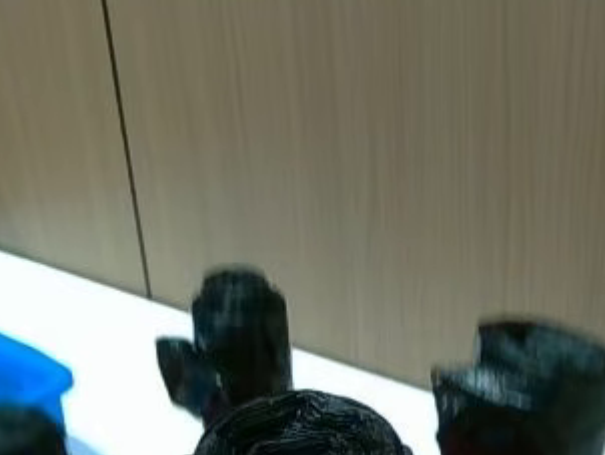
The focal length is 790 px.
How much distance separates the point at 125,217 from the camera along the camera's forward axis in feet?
2.21

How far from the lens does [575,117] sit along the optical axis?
15.95 inches

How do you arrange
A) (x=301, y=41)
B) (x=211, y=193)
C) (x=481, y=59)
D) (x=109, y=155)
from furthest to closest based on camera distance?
(x=109, y=155) → (x=211, y=193) → (x=301, y=41) → (x=481, y=59)

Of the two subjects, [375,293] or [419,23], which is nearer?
[419,23]

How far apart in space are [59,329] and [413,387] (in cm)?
29.9

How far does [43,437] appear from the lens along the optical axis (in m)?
0.22

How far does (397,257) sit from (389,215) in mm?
28

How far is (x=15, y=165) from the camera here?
75.2cm

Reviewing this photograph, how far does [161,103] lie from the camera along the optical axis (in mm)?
597

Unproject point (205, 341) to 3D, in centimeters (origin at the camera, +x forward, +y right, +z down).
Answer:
(30.8, -3.8, 4.5)

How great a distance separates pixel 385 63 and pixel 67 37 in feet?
1.00

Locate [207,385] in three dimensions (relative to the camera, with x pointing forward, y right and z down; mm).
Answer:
(310, -38, 62)

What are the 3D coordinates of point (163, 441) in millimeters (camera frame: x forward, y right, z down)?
(494, -88, 135)

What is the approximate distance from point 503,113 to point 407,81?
61 mm

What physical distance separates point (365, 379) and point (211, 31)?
0.866ft

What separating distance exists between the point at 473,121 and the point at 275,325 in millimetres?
198

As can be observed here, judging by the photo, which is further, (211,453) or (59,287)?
(59,287)

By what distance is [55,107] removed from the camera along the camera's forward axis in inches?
26.89

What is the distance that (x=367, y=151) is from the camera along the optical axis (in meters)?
0.49

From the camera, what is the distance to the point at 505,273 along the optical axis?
46.1 cm

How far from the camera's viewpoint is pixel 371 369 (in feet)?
1.82

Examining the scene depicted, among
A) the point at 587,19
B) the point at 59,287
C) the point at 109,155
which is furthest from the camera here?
the point at 59,287
